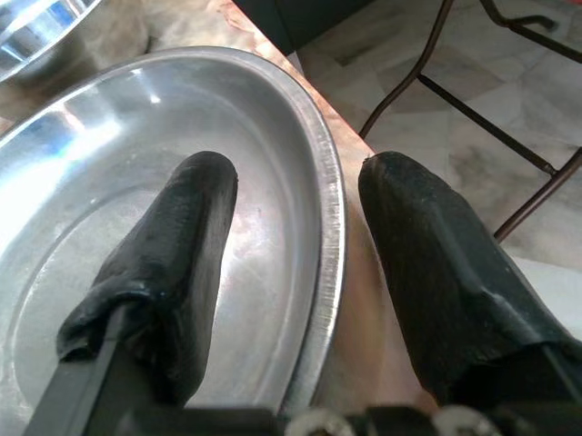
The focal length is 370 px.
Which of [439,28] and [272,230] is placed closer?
[272,230]

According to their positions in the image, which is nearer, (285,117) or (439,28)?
(285,117)

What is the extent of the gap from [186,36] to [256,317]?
19.5 centimetres

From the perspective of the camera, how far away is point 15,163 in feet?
0.560

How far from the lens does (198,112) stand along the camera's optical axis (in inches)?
6.30

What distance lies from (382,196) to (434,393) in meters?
0.040

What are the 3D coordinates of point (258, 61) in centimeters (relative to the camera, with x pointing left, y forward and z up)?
(1.2, 13.0, 5.4)

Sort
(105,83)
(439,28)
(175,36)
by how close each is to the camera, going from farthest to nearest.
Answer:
(439,28) → (175,36) → (105,83)

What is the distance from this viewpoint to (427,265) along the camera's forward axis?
6.2cm

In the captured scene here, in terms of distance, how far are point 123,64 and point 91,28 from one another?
0.100ft

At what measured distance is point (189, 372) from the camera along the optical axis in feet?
0.207

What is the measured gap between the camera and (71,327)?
0.060 metres

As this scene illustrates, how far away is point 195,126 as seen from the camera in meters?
0.163

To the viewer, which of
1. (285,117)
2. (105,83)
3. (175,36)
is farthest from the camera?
(175,36)

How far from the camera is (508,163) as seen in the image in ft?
2.759

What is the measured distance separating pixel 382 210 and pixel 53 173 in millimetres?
167

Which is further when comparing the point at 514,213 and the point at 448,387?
the point at 514,213

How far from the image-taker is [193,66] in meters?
0.150

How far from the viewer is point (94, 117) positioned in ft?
0.570

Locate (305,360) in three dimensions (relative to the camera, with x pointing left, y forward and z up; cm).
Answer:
(-0.3, 6.7, -2.7)

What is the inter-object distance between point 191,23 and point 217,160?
190mm

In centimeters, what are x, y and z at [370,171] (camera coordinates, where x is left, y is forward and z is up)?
(-1.9, 8.5, 1.0)

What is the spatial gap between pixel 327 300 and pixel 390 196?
25 mm
